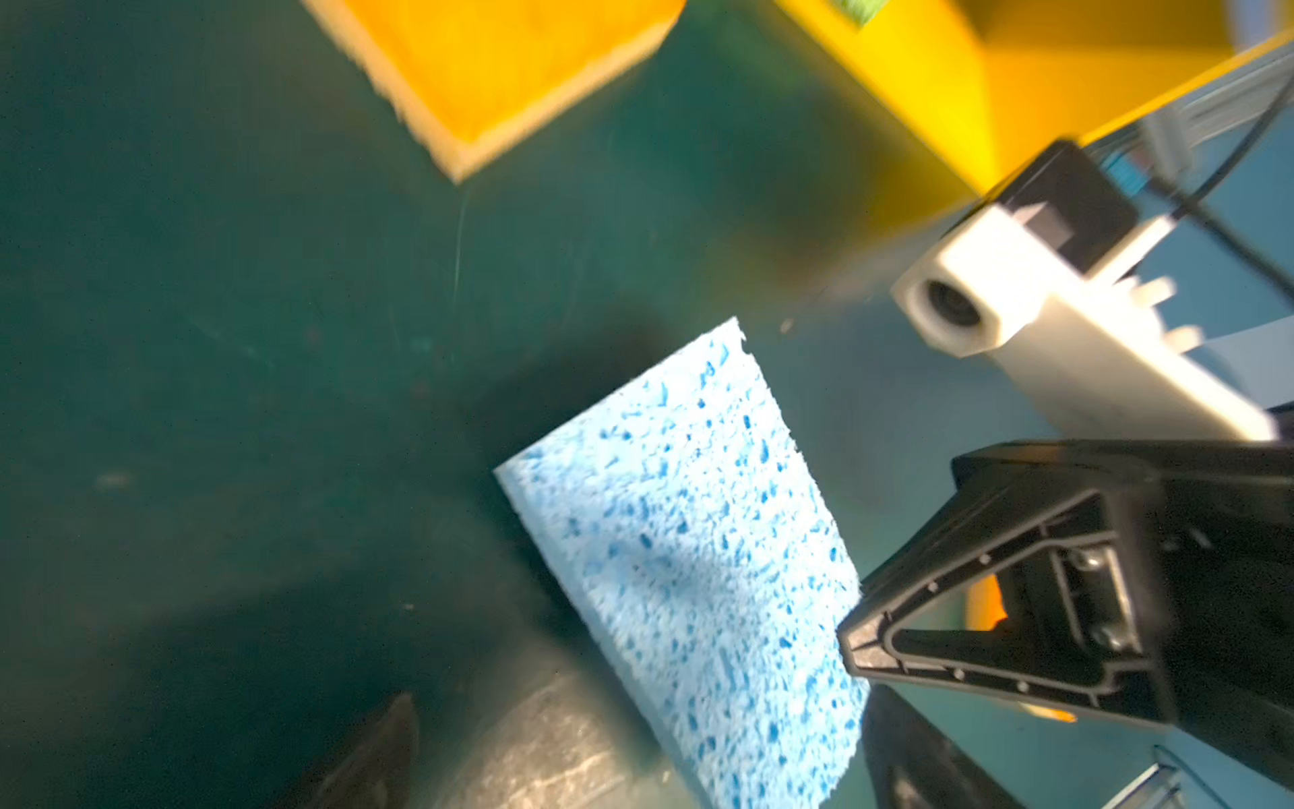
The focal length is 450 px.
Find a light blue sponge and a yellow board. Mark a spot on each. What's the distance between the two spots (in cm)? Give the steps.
Light blue sponge: at (667, 501), depth ~ 10.8 cm
Yellow board: at (478, 71), depth ~ 11.4 cm
Gap in the image plane ~ 11.1 cm
Depth gap = 11.4 - 10.8 = 0.6 cm
Straight-line distance = sqrt(gap in the image plane**2 + depth gap**2) = sqrt(11.1**2 + 0.6**2) = 11.1 cm
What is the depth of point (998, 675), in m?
0.13
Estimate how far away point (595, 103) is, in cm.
15.6
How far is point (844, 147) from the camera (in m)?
0.25
